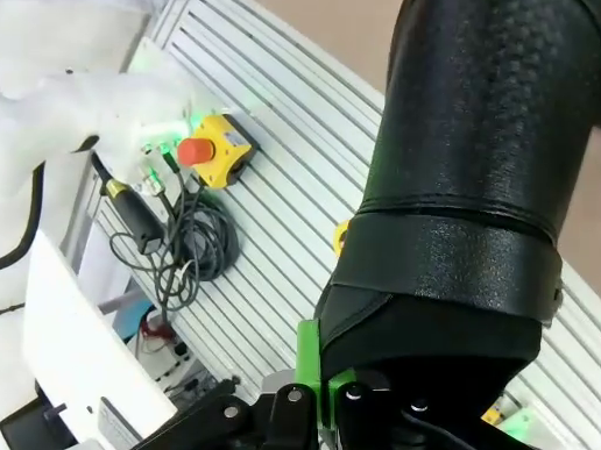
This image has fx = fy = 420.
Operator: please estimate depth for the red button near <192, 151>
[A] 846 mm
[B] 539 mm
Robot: B
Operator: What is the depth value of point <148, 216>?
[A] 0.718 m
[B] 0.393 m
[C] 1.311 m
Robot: A
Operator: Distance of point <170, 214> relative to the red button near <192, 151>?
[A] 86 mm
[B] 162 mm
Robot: B
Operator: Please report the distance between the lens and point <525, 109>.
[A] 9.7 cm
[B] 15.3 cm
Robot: A
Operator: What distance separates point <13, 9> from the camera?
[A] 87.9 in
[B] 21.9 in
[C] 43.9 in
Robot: C
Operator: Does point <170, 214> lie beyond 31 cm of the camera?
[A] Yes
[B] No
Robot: A
